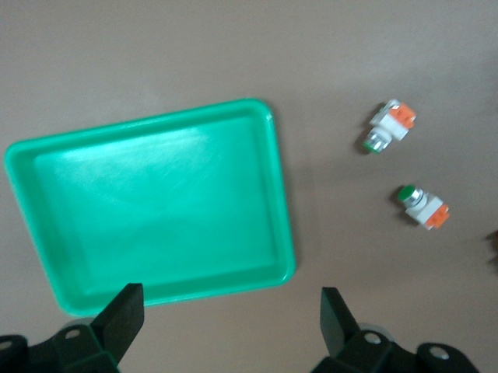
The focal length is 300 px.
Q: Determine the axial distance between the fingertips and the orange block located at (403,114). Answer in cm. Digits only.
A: 20.8
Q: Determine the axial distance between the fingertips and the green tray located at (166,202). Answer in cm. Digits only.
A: 24.7
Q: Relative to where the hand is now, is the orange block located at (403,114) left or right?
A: right
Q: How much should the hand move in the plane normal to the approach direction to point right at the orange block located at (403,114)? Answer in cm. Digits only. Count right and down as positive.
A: (19.2, -13.5)
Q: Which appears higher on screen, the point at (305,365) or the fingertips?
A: the fingertips
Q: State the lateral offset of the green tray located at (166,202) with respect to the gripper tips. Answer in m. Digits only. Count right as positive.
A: -0.105
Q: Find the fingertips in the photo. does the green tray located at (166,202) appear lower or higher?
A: higher
